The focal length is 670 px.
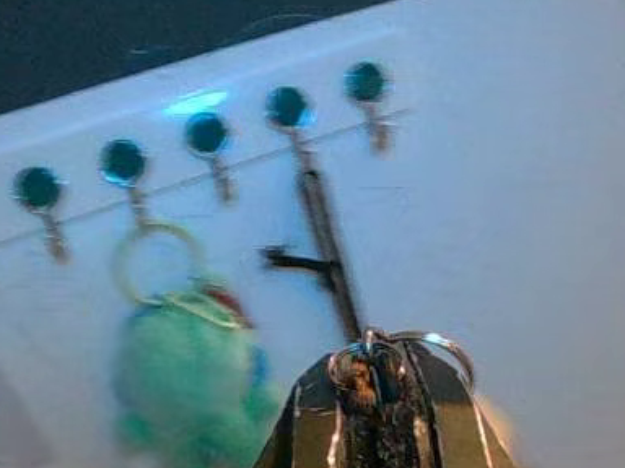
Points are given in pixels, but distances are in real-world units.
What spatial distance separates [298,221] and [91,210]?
100 millimetres

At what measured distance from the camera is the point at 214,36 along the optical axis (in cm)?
31.7

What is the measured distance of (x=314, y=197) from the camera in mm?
338

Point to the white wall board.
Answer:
(537, 226)

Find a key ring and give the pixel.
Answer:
(428, 345)

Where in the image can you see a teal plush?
(186, 387)

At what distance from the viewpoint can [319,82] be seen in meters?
0.333

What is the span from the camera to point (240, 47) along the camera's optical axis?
1.053 feet

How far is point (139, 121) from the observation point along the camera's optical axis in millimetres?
313

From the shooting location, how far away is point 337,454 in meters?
0.076

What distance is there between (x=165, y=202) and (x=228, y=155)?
0.125 feet

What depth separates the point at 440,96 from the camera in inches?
13.90

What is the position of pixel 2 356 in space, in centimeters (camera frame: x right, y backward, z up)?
(-15.0, -31.2, -5.9)

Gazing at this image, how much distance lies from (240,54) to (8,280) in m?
0.153

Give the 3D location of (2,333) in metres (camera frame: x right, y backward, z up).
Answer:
(-0.149, -0.311, -0.048)

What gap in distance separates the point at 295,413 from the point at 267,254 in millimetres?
251

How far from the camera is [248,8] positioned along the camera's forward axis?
12.55 inches
